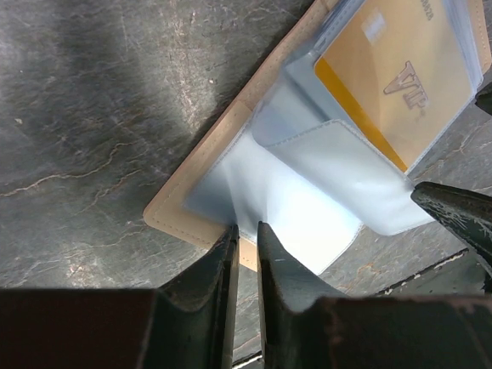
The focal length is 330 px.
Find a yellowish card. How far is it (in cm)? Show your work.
Location: (393, 69)
Endpoints: (354, 121), (446, 16)
Apparent size = √((446 - 354)² + (121 - 16)²) = 140 px
True size ≈ 5.4 cm
Distance from the camera = focal length × true size / apparent size = 330 × 5.4 / 140 = 12.7 cm
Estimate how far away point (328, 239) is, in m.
0.18
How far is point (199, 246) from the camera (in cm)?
14.6
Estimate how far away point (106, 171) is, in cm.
11.2
